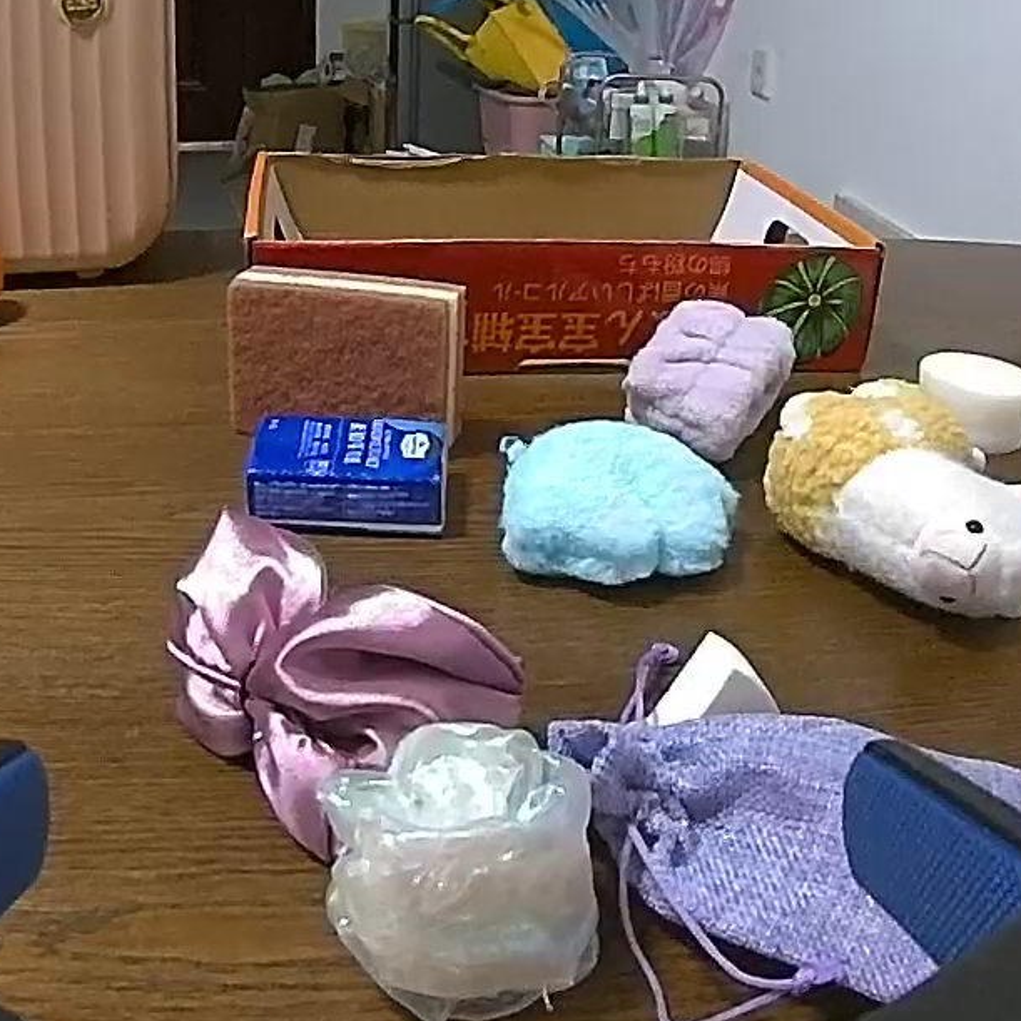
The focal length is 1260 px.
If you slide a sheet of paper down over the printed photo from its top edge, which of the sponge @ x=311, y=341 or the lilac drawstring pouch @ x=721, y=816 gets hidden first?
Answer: the sponge
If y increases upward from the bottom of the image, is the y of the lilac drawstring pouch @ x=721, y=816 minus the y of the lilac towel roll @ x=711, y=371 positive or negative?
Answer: negative
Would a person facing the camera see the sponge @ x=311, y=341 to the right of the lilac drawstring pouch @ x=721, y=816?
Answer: yes
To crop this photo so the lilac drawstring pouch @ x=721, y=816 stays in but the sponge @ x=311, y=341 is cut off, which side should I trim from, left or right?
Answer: left
